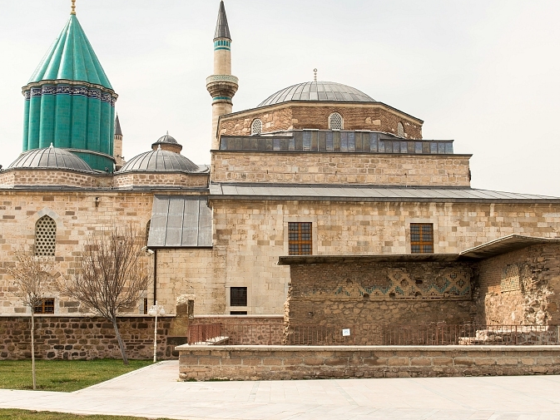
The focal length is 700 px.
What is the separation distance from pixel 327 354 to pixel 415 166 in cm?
1597

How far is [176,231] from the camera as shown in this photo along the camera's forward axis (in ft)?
72.1

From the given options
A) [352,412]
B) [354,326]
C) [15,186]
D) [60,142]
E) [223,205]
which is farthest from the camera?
[60,142]

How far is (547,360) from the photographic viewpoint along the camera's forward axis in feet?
38.0

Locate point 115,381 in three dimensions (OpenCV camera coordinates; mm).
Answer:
(-2812, 2924, 11820)

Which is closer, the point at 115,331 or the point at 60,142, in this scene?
the point at 115,331

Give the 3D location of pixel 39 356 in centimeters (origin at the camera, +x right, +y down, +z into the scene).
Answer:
(-569, 347, 1634)

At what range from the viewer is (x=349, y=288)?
603 inches

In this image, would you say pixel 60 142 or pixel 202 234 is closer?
pixel 202 234

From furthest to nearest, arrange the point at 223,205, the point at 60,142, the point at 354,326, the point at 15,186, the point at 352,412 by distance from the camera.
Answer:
the point at 60,142, the point at 15,186, the point at 223,205, the point at 354,326, the point at 352,412

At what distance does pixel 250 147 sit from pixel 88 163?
39.6 ft

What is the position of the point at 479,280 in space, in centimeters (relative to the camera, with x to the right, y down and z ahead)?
(437, 155, 1538)

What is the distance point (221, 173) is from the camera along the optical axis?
82.8 ft

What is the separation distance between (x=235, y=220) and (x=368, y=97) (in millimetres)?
10309

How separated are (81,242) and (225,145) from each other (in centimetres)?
636

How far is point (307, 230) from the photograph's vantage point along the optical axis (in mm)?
22126

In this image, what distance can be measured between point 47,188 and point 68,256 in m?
2.84

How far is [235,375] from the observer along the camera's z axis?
11.4m

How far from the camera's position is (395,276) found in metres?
15.5

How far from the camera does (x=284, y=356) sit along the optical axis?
11.4 meters

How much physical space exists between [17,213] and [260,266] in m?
9.74

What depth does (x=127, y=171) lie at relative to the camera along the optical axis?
95.0 ft
